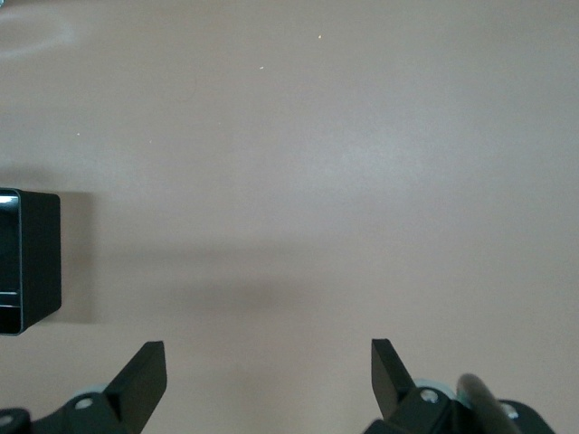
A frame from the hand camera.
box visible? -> Yes.
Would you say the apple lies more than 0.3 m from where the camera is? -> Not in this picture.
